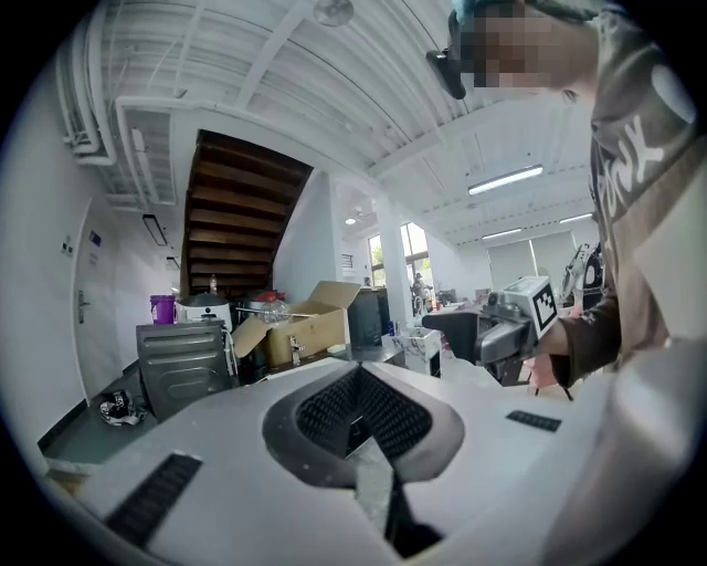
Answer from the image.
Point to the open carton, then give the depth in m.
(301,324), 1.03 m

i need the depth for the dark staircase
1.76 m

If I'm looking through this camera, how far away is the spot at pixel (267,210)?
1.85 m

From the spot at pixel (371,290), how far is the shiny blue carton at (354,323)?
I can't find the shiny blue carton in this picture.

